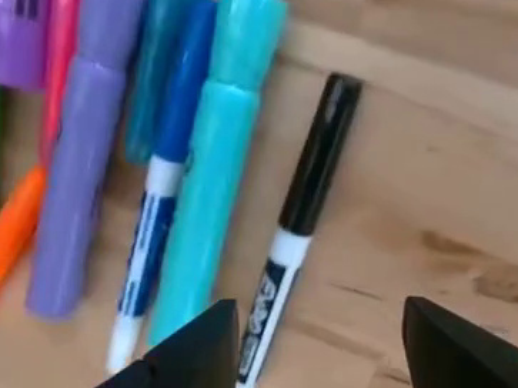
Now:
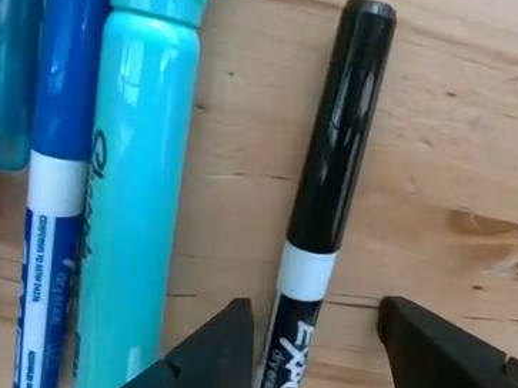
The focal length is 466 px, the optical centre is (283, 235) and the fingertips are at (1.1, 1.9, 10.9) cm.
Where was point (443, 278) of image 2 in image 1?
[417, 281]
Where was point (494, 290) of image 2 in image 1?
[455, 296]
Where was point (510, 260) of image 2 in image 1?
[468, 275]
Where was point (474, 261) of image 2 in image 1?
[441, 272]
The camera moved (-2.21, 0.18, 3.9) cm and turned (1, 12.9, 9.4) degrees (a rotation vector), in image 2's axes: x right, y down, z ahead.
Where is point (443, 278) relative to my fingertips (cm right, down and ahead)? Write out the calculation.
In image 1: (417, 281)
Lens distortion: small
Corrected for the turn = (417, 281) rotated by (-1, -12.9, -9.4) degrees = (315, 274)
Shift in x = 315 - 443 = -128 px
Pixels from centre = 315 - 283 = 32 px
Depth = (focal length * move right - pixels from centre * move ahead) / shift = (466 * (-2.21) - 32 * 3.9) / (-128) = (-1029.86 - 124.8) / (-128) = -1154.66 / (-128) = 9.0 cm
Right of the camera = (x - centre x) * depth / focal length = (443 - 283) * 9.0 / 466 = 3.1 cm
Down from the camera = (y - centre y) * depth / focal length = (278 - 235) * 9.0 / 466 = 0.8 cm
From the fingertips = (right, down, depth) - fingertips = (3.1, 0.8, 9.0) - (1.1, 1.9, 10.9) = (2.0, -1.1, -1.9) cm
Is that point where the fingertips would close? maybe
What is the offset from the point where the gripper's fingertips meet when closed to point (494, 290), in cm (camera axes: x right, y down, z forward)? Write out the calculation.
In image 1: (455, 296)
Lens distortion: small
Corrected for the turn = (455, 296) rotated by (-1, -12.9, -9.4) degrees = (352, 282)
Shift in x = 352 - 494 = -142 px
Pixels from centre = 352 - 283 = 69 px
Depth = (focal length * move right - pixels from centre * move ahead) / shift = (466 * (-2.21) - 69 * 3.9) / (-142) = (-1029.86 - 269.1) / (-142) = -1298.96 / (-142) = 9.1 cm
Right of the camera = (x - centre x) * depth / focal length = (494 - 283) * 9.1 / 466 = 4.1 cm
Down from the camera = (y - centre y) * depth / focal length = (290 - 235) * 9.1 / 466 = 1.1 cm
From the fingertips = (right, down, depth) - fingertips = (4.1, 1.1, 9.1) - (1.1, 1.9, 10.9) = (3.0, -0.8, -1.8) cm
Is that point where the fingertips would close? maybe
